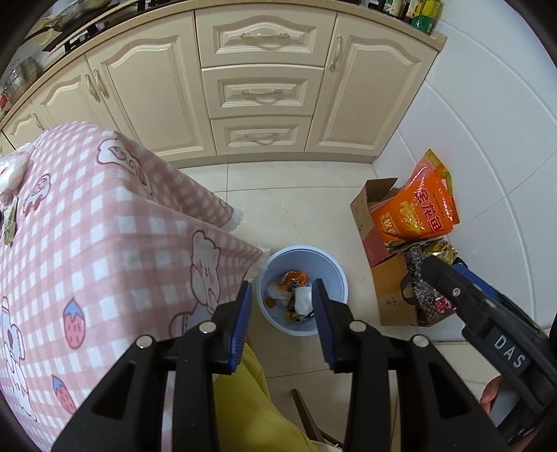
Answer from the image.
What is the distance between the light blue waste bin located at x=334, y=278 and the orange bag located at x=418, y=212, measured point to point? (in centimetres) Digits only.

39.9

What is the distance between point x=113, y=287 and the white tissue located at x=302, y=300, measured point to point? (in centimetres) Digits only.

66.5

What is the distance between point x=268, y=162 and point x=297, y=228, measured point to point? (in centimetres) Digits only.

37.3

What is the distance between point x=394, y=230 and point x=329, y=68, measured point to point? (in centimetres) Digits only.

63.6

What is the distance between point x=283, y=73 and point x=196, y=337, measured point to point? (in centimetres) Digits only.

75.3

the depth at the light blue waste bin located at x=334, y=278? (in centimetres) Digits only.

60.2

